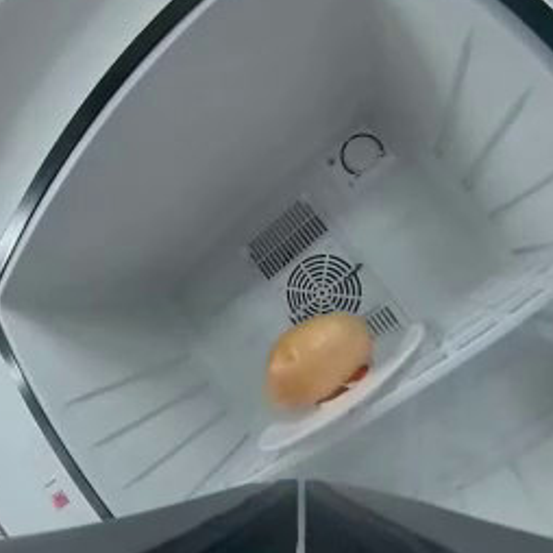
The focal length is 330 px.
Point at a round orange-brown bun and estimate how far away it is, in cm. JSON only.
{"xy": [325, 351], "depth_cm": 23.0}
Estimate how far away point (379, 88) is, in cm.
26.9
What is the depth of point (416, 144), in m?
0.295
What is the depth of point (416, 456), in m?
0.346
